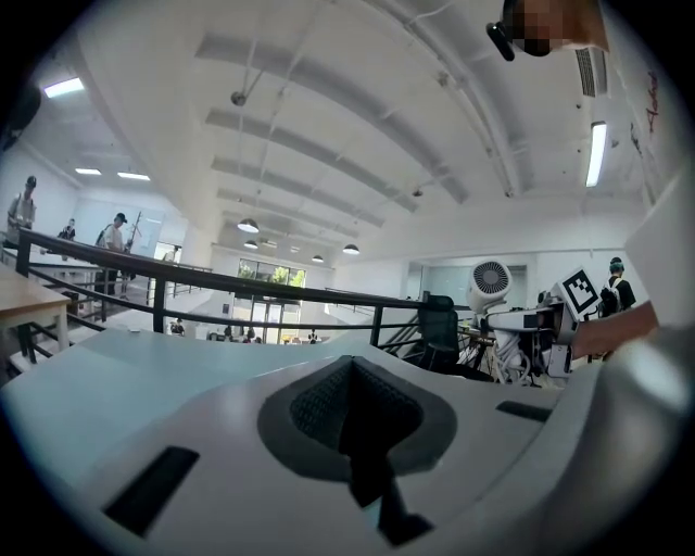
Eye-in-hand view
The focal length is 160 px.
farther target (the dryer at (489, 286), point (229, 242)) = point (229, 242)
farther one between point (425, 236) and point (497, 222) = point (425, 236)
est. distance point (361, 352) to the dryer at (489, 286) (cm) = 68
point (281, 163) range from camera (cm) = 336
